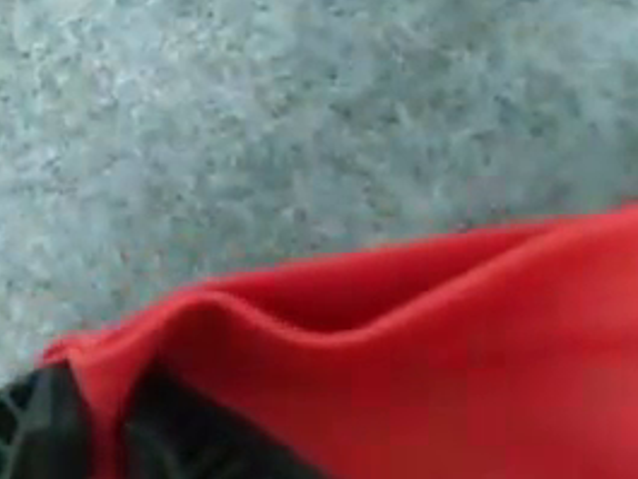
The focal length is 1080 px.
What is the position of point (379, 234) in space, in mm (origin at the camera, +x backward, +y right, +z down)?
(-142, 8, -1)

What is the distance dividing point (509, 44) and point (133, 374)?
0.062 metres

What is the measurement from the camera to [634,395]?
0.127 m

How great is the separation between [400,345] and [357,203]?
0.022 meters

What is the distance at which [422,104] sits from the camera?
0.143 meters

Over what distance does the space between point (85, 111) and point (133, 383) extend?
0.145 feet

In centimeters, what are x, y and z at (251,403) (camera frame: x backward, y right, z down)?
(-13.4, -0.8, 2.0)

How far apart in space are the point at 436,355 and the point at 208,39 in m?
0.054

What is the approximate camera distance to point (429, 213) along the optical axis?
14.1 centimetres

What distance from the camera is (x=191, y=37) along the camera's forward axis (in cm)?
15.1

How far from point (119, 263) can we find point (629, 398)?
6.6 centimetres

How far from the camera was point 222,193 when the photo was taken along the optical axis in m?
0.147

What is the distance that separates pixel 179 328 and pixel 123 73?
0.042 m

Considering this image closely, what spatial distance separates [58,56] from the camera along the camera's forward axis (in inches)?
6.09

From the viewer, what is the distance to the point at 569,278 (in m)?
0.127

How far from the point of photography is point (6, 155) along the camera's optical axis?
0.154 meters

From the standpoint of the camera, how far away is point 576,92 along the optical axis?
0.454 ft

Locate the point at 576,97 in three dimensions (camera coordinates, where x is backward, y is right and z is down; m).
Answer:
(-0.138, 0.031, -0.017)
